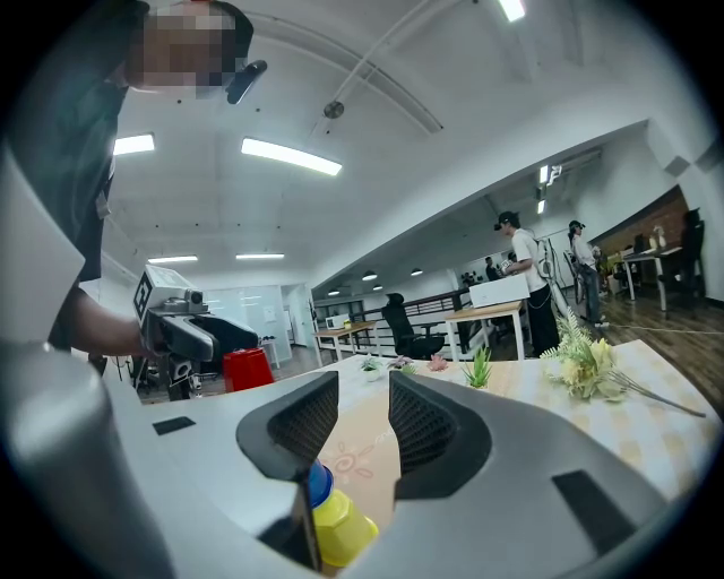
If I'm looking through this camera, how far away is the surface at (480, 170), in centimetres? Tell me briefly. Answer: The surface at (480, 170) has a depth from the camera of 170.1 cm.
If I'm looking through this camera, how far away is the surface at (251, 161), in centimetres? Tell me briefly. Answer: The surface at (251, 161) has a depth from the camera of 218.5 cm.
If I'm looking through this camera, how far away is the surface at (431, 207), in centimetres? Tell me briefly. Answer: The surface at (431, 207) has a depth from the camera of 234.2 cm.
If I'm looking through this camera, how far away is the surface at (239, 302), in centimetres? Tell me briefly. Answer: The surface at (239, 302) has a depth from the camera of 434.4 cm.
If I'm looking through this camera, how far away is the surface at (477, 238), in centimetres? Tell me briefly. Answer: The surface at (477, 238) has a depth from the camera of 506.6 cm.
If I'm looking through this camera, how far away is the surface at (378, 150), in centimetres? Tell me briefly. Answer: The surface at (378, 150) has a depth from the camera of 252.4 cm.
